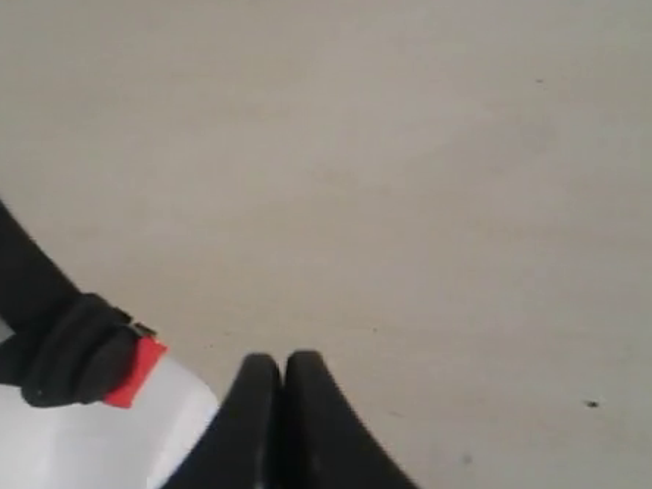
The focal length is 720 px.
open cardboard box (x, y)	open cardboard box not found
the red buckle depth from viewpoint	195 millimeters
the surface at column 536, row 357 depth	329 millimeters
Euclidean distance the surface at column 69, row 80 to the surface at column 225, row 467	437 millimeters
